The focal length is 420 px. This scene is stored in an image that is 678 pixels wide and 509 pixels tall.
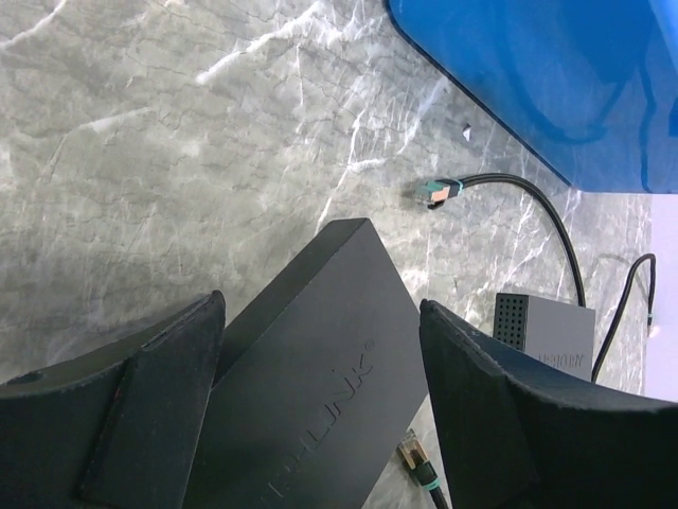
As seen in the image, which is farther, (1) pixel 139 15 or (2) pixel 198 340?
(1) pixel 139 15

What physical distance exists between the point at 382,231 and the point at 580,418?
18.3cm

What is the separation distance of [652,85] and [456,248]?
0.137 metres

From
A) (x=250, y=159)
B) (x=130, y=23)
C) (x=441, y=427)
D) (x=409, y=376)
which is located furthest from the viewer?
(x=409, y=376)

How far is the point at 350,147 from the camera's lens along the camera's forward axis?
0.700 feet

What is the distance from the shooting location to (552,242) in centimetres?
39.6

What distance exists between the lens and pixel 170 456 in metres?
0.103

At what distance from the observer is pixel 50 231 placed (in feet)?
0.415

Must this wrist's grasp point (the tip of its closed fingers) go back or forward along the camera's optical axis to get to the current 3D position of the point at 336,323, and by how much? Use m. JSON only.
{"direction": "forward", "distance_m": 0.022}

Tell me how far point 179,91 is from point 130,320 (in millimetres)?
85

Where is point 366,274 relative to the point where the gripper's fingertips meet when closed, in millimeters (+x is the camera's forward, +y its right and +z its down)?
(36, 19, -10)

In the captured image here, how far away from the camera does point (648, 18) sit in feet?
0.567

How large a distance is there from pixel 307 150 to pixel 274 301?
7.5 cm

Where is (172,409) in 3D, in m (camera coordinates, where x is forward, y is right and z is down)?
(0.104, -0.042, 0.038)

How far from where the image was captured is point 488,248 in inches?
12.29

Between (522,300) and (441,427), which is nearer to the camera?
(441,427)

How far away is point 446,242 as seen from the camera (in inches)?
10.75

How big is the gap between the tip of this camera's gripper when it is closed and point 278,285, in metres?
0.031

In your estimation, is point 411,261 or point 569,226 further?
point 569,226

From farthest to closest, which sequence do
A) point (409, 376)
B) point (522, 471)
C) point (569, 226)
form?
point (569, 226) > point (409, 376) > point (522, 471)

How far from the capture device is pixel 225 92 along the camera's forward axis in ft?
0.545

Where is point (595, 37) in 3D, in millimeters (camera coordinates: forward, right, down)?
(195, 123, -104)

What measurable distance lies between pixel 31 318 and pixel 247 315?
0.070m

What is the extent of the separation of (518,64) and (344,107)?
0.357 feet

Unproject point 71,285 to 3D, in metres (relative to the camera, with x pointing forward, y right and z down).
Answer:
(0.130, -0.084, 0.009)

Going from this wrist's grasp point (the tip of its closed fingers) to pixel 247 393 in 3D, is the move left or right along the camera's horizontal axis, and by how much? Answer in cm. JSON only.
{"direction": "left", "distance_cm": 2.5}

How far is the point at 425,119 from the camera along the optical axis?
257 mm
